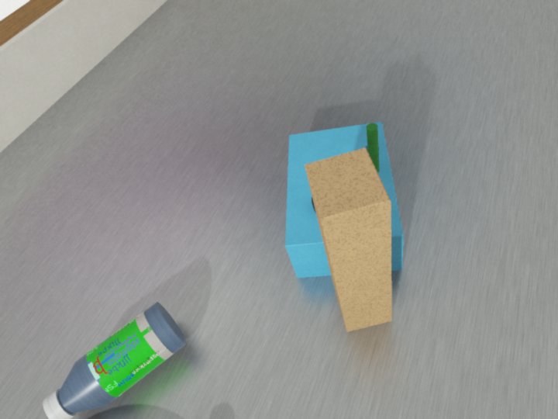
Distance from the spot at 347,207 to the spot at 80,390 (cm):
30.4 cm
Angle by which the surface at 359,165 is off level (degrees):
0 deg
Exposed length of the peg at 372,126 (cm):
6.1 cm
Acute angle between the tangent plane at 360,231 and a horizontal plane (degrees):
90 deg
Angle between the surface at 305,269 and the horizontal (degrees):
90 deg
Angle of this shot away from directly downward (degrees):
41 deg
